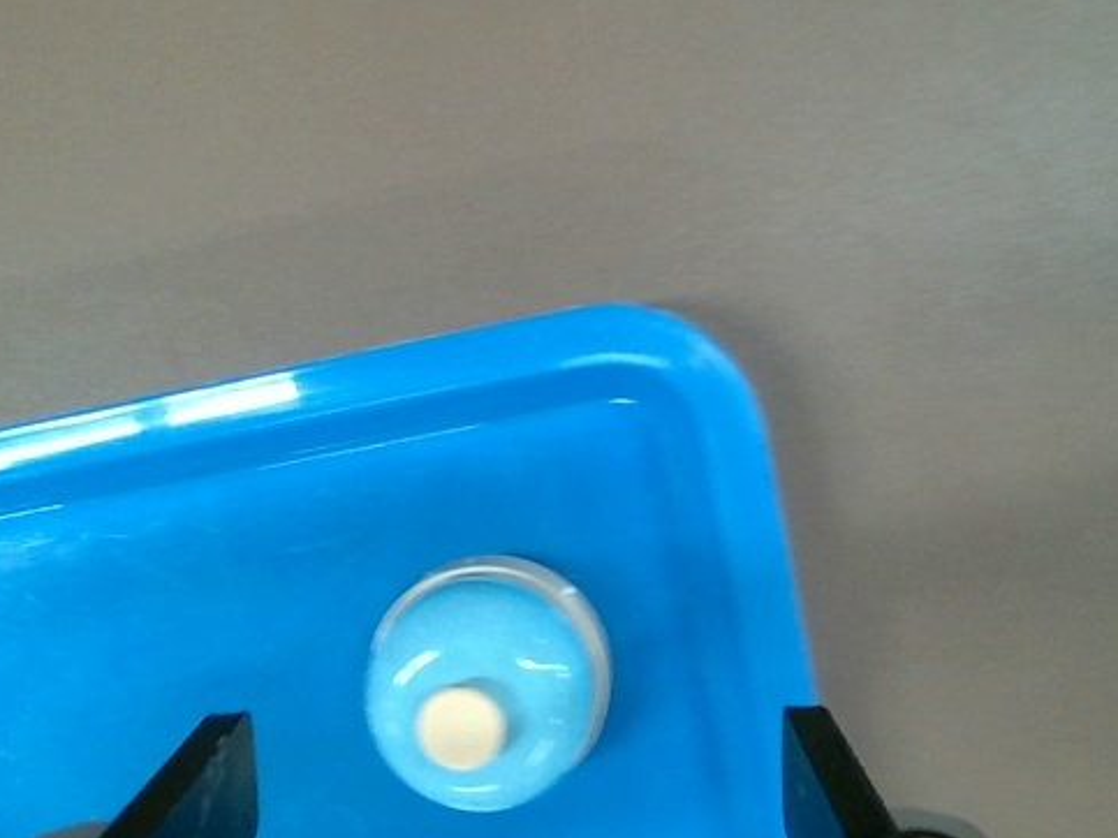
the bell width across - 6.3 cm
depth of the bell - 21.7 cm
